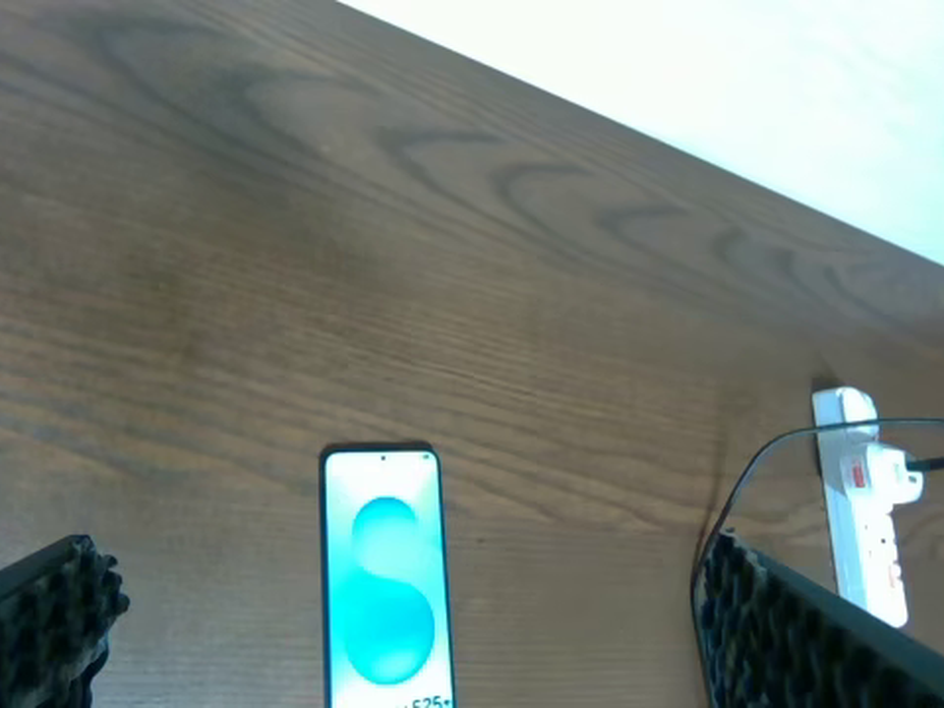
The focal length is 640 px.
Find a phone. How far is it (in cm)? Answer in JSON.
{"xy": [382, 520], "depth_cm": 37.0}
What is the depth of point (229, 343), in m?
0.363
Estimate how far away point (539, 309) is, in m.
0.473
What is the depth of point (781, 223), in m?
0.643
